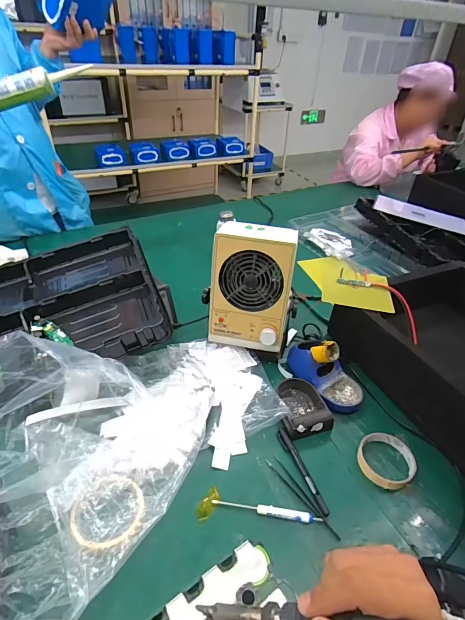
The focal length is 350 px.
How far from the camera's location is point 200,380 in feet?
2.04

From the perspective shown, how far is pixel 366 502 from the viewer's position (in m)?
0.49

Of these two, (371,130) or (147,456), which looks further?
(371,130)

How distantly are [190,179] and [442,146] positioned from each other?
1.71 m

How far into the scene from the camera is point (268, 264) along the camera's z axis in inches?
23.16

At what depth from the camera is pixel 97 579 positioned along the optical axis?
0.37 m

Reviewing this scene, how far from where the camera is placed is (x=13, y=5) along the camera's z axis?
1.88 m

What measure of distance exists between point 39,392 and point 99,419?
102 millimetres

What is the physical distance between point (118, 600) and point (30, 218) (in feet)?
3.14

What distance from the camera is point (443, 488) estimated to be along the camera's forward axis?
20.09 inches

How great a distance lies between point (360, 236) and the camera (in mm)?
1053

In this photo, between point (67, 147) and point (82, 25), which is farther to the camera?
point (67, 147)

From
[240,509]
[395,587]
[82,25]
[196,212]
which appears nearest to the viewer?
[395,587]

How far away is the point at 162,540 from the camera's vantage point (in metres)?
0.44

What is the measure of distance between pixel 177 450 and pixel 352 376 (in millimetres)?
346

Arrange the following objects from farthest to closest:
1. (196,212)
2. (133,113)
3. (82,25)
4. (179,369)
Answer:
(133,113)
(196,212)
(82,25)
(179,369)

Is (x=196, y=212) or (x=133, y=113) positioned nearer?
(x=196, y=212)

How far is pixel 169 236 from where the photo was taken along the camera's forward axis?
1051 mm

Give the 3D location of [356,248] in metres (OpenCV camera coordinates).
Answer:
(0.371, -0.184, 1.049)

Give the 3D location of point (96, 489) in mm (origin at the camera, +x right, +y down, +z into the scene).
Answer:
(-172, 227, 441)

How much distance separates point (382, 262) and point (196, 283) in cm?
53.2

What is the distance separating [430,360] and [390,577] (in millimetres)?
384

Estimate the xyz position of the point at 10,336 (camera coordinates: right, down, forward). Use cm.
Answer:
(-28.2, 3.4, 44.4)
